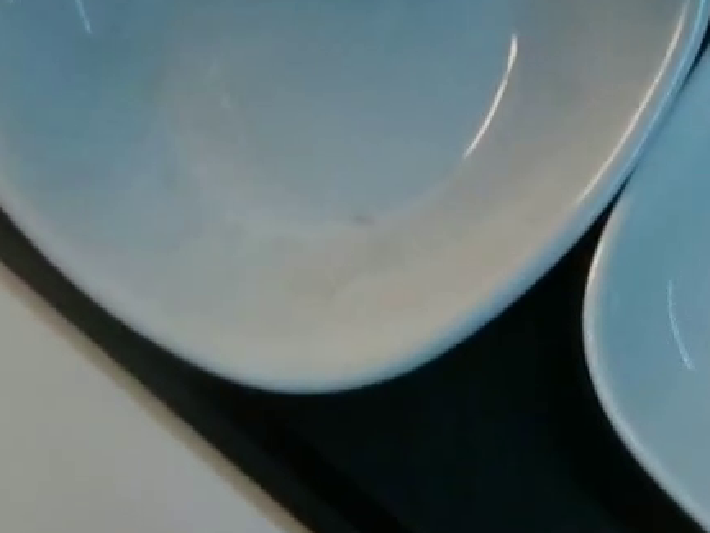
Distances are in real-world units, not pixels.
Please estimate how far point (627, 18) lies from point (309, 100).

around 6.0 cm

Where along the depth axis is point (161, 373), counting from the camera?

around 28.7 cm

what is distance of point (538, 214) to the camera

around 26.2 cm

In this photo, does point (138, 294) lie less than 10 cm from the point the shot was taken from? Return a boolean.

false

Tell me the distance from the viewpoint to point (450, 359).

around 27.4 cm

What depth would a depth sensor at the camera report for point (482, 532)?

around 26.7 cm

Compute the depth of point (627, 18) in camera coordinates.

around 26.5 cm

